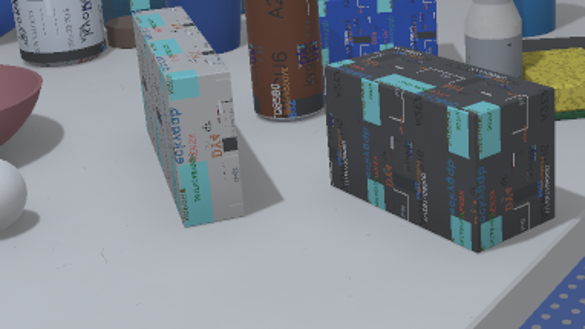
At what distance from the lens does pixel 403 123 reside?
0.549 m

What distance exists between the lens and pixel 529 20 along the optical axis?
0.910 m

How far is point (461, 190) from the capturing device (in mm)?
523

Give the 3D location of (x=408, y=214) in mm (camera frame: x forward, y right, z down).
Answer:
(570, 65, 29)

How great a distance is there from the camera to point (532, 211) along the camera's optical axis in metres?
0.544

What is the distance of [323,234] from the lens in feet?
1.860

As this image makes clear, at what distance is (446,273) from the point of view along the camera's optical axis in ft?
1.680

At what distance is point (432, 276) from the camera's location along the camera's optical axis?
20.10 inches

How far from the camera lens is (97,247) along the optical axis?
581 mm

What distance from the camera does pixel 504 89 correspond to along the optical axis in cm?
53.2
